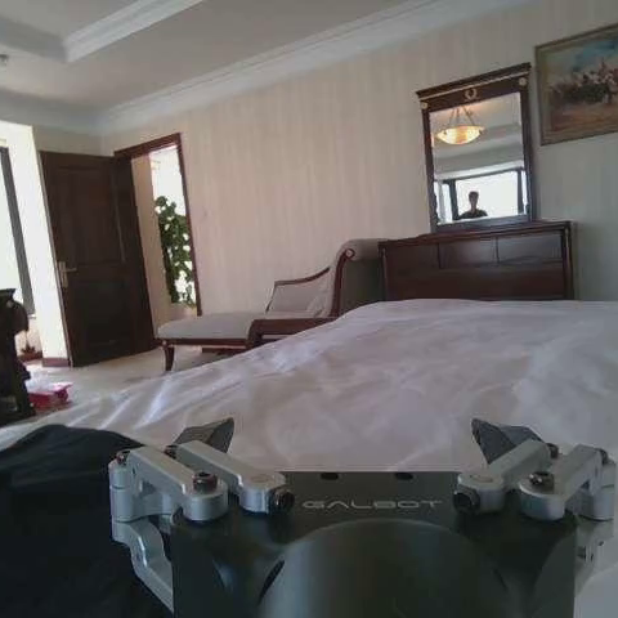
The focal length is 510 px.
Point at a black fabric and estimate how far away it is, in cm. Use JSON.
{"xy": [43, 524], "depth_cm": 37.5}
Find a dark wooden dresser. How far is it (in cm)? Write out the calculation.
Pixel: (511, 263)
Edges: (383, 260), (571, 260)
Size in the image = 571 − 383 = 188 px
Physical size ≈ 112.1 cm
Depth = focal length × physical size ÷ size in the image = 510 × 112.1 ÷ 188 = 304.1 cm
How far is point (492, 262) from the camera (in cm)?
298.3
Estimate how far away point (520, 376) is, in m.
0.685
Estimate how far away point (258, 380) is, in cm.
77.5
